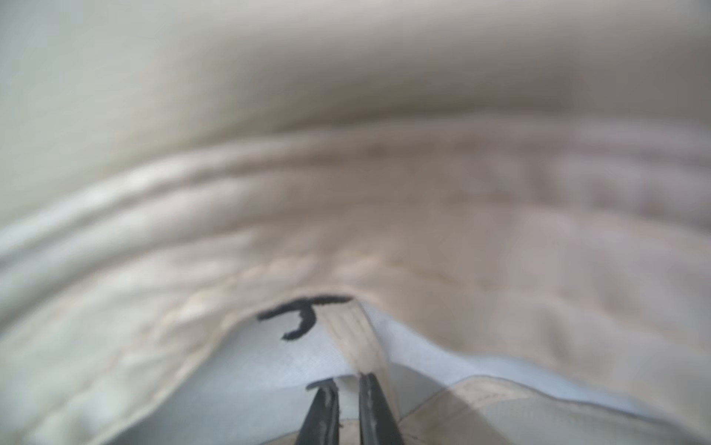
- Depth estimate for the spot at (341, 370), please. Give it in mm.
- 97 mm
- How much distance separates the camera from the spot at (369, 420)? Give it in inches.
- 2.7 in
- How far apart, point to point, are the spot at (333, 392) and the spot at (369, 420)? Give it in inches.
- 0.7 in
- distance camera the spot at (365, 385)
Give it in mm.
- 84 mm
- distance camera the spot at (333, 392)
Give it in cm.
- 8.2 cm
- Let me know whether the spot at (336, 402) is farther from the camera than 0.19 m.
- Nope
